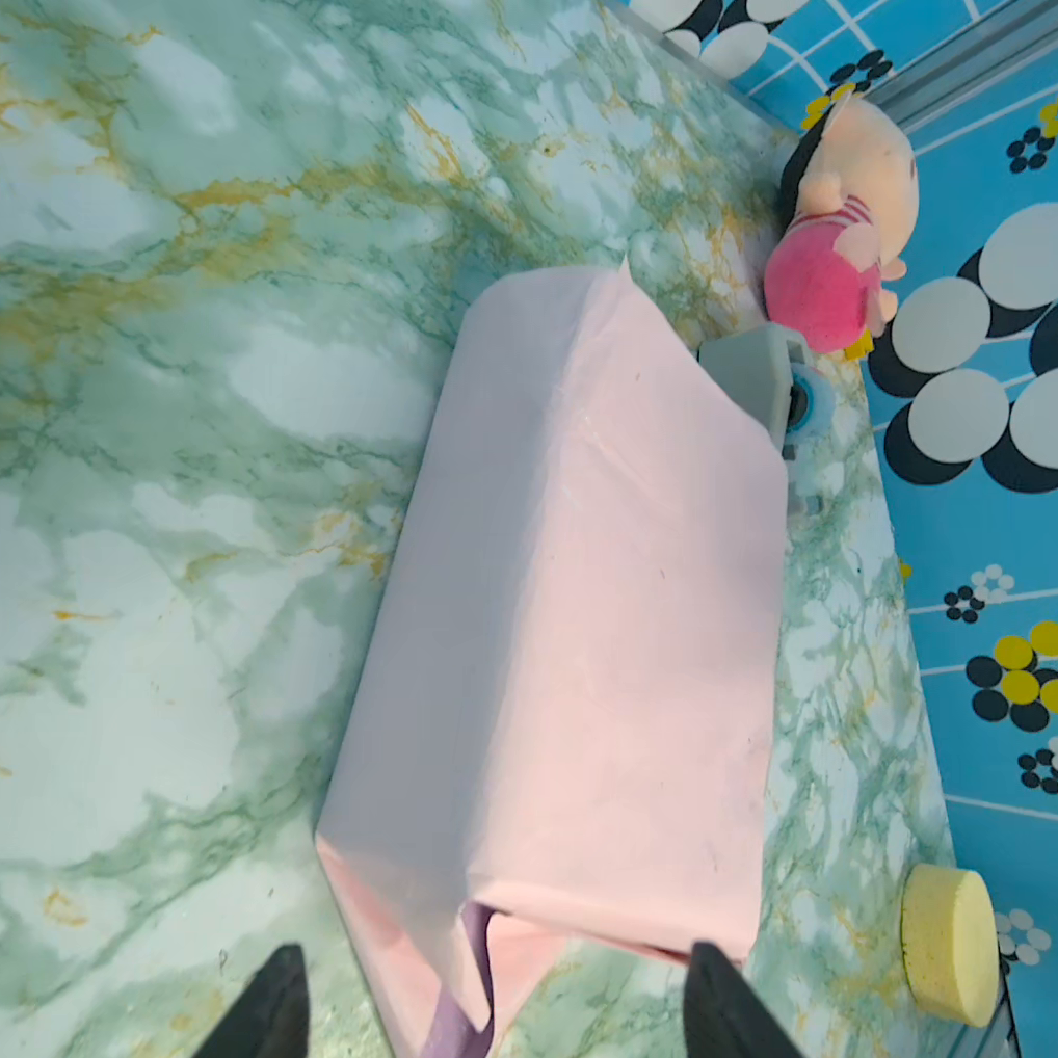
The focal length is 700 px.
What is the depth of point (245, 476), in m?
0.231
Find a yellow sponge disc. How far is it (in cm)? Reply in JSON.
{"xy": [945, 902], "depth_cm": 51.1}
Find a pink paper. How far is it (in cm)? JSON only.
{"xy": [544, 798], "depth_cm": 19.0}
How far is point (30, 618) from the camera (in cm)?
18.6
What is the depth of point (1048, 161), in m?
0.571
